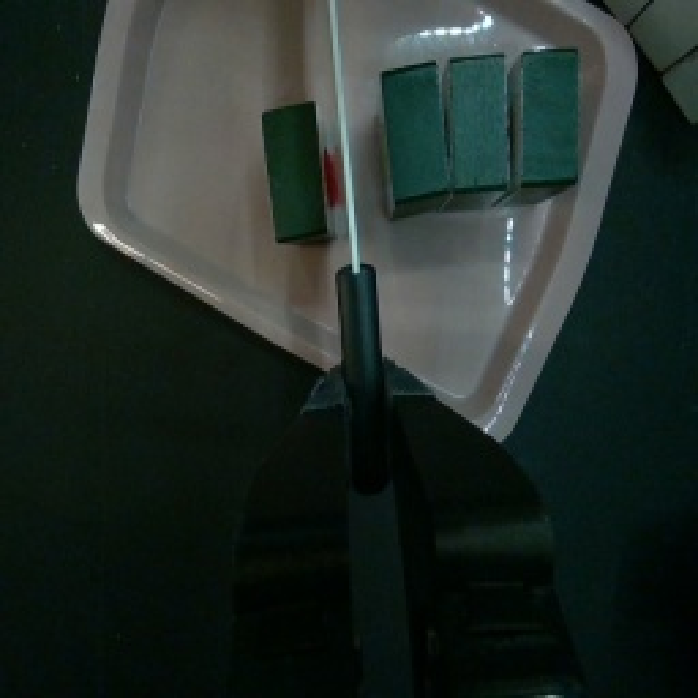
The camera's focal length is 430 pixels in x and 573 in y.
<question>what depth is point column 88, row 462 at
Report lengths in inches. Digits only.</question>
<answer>7.6</answer>
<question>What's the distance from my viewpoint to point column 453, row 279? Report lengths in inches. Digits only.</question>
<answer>7.3</answer>
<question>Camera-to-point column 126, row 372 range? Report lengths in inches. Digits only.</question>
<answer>7.5</answer>
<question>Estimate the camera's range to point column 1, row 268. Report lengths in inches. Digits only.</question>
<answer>7.5</answer>
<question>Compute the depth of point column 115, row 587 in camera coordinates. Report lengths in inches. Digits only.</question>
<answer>7.7</answer>
